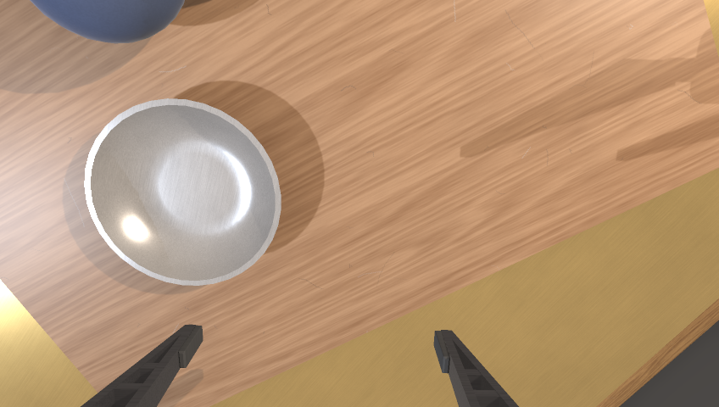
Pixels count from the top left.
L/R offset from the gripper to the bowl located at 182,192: 84 millimetres left
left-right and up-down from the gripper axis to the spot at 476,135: 79 millimetres right and 54 millimetres up
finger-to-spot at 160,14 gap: 146 millimetres
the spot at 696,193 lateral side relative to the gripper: Right
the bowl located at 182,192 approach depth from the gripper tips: 108 millimetres
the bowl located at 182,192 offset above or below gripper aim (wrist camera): 24 millimetres up
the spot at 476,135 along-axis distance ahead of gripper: 112 millimetres
